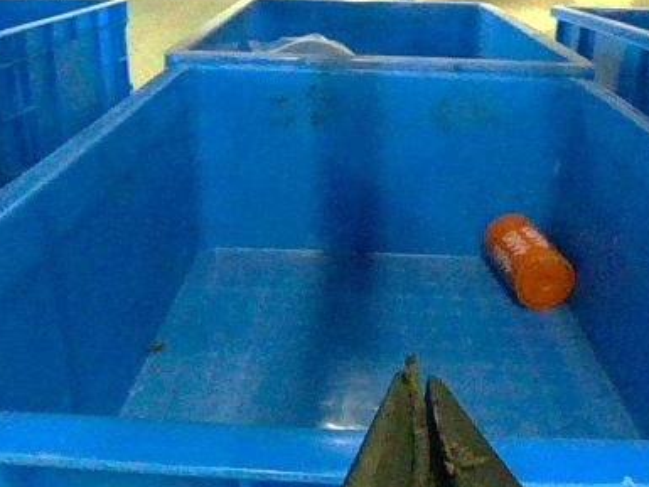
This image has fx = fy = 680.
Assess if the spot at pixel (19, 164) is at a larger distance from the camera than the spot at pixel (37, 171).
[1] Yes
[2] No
1
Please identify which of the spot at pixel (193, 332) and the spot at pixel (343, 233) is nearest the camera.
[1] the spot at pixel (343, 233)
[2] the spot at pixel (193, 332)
2
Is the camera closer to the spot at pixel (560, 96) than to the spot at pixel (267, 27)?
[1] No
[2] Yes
2
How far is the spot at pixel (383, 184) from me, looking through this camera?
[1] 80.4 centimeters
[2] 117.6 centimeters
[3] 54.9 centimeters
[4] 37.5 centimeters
3
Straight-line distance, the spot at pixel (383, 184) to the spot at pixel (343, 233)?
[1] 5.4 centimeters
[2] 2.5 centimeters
1
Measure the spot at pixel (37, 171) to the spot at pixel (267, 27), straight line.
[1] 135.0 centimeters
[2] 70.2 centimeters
2
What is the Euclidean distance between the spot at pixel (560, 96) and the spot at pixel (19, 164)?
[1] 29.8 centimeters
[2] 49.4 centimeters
2
